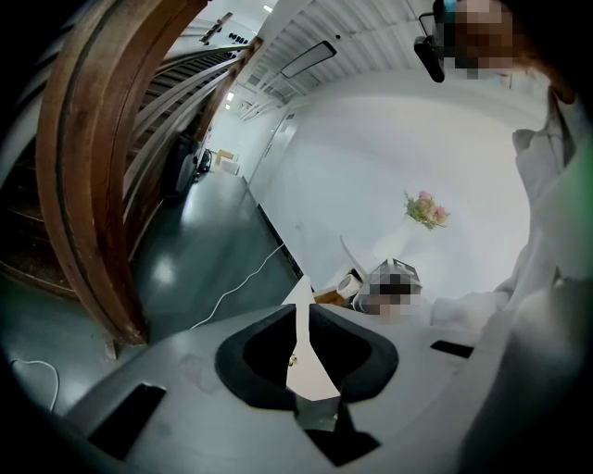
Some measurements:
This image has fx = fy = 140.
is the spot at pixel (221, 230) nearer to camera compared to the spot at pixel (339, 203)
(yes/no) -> No
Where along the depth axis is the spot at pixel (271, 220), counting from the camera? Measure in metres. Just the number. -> 1.95
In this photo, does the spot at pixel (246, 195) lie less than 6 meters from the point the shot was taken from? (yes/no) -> Yes
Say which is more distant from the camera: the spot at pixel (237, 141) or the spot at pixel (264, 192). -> spot at pixel (237, 141)
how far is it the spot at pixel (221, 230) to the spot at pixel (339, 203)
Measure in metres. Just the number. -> 1.19
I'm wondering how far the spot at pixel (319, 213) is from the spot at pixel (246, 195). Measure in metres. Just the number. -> 1.93
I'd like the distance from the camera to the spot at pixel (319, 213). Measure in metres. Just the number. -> 1.32
